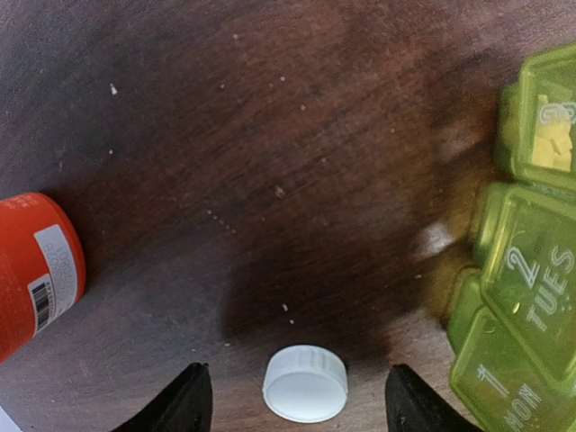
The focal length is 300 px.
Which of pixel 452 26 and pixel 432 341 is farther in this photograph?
pixel 432 341

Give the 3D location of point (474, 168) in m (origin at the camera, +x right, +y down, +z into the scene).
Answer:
(0.053, -0.017, 0.078)

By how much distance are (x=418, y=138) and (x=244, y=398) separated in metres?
0.117

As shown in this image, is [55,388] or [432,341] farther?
[55,388]

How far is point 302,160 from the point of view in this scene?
0.274 ft

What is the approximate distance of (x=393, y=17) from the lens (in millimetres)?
69

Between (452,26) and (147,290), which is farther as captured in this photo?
(147,290)

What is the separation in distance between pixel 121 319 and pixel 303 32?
0.407ft

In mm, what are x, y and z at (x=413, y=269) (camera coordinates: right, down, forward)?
(36, 14, 89)

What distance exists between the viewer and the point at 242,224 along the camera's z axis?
90 millimetres

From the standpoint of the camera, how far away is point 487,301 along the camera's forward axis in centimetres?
6.4

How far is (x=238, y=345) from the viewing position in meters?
0.103

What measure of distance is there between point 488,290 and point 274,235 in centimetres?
6.2

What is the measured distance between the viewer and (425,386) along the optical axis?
75 mm

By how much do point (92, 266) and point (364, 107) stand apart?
11.5cm

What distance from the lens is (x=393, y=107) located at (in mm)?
77

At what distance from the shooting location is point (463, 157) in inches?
3.07

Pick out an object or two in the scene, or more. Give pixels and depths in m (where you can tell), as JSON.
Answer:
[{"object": "orange bottle", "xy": [28, 270]}, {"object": "white cap", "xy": [307, 384], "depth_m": 0.092}]
